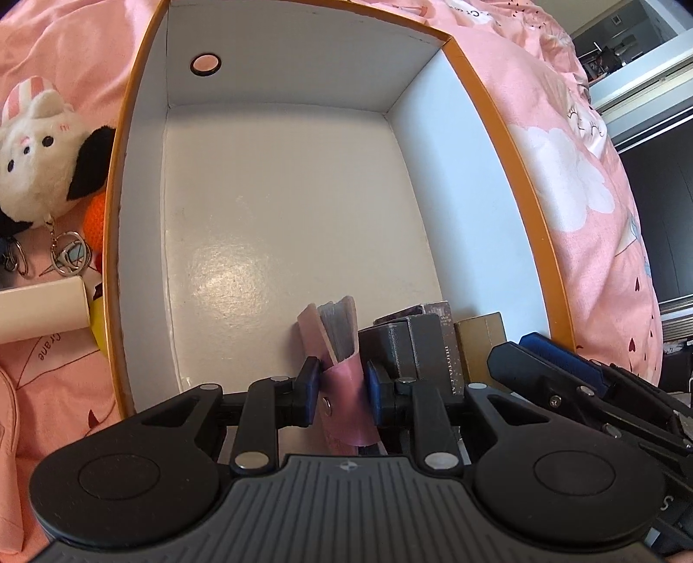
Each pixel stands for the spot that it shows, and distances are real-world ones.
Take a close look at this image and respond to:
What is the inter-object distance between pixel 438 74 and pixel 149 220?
0.771 feet

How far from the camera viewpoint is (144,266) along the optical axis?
0.424 feet

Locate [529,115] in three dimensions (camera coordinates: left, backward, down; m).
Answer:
(-0.174, -0.241, -0.169)

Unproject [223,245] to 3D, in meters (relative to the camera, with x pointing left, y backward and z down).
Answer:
(0.083, -0.205, -0.031)

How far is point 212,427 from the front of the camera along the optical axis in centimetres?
7.7

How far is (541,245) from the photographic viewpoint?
16.8 centimetres

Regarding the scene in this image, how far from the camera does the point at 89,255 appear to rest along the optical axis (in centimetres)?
15.8

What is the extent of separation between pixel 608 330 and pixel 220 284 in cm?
32.1

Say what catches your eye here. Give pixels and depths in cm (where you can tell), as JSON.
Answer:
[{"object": "orange crocheted toy", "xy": [96, 212], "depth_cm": 14.3}, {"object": "orange-edged box", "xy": [498, 108]}, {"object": "cream cylinder", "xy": [41, 308]}, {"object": "pink card holder", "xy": [342, 381], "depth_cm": 13.3}]

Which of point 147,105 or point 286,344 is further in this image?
point 286,344

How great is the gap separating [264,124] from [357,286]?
0.15 metres

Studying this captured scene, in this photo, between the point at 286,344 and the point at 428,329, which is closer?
the point at 428,329

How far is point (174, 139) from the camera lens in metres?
0.20

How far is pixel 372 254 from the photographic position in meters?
0.25

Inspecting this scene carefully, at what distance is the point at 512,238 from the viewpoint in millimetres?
188

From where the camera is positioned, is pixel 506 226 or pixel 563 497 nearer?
pixel 563 497

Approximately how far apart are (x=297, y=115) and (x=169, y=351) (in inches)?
8.29

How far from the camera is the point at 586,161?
0.24 metres
